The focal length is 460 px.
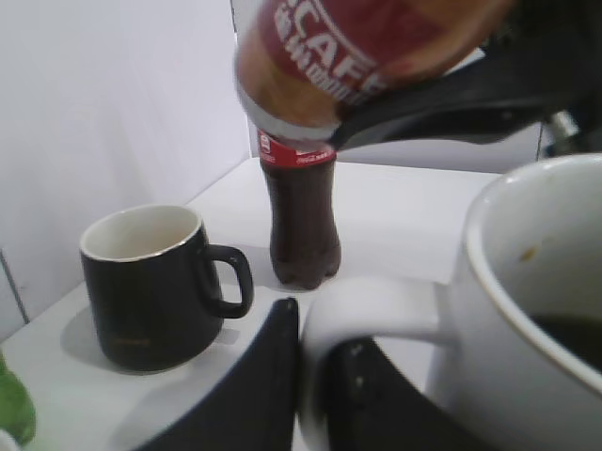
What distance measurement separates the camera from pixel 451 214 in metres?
0.50

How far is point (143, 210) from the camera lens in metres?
0.35

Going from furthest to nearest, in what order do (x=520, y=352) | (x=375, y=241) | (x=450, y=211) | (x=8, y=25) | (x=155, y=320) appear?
1. (x=450, y=211)
2. (x=375, y=241)
3. (x=8, y=25)
4. (x=155, y=320)
5. (x=520, y=352)

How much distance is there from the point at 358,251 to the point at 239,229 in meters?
0.13

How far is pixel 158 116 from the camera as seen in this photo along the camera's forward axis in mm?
501

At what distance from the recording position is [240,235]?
482 millimetres

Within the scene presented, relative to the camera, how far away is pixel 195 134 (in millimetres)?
568

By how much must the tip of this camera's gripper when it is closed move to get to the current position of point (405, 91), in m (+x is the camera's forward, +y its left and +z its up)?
(0.019, -0.029, 0.071)

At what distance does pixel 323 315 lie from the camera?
3.70 inches

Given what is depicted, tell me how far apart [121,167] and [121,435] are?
261 millimetres

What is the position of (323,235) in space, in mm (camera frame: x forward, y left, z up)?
(381, -18, -22)

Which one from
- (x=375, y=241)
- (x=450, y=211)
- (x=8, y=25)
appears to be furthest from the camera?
(x=450, y=211)

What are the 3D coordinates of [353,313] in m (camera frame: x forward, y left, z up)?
(0.091, -0.010, -0.021)

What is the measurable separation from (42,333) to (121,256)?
94 mm

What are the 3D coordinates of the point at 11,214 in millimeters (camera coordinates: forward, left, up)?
(352, 218, -4)

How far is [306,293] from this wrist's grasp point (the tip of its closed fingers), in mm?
268

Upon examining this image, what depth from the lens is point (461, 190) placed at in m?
0.55

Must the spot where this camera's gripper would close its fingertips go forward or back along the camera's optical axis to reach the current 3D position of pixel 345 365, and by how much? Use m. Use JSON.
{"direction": "back", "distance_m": 0.034}

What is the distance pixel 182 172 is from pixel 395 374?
1.631 ft

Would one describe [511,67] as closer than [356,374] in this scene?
No

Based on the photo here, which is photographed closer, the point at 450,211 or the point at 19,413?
the point at 19,413

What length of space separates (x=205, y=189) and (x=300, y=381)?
522mm

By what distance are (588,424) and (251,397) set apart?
0.160 feet

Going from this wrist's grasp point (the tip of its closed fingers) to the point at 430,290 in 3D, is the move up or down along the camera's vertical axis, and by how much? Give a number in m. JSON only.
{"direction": "up", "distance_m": 0.019}

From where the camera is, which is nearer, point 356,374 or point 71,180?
point 356,374

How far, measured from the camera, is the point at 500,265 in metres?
0.12

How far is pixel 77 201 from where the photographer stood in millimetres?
409
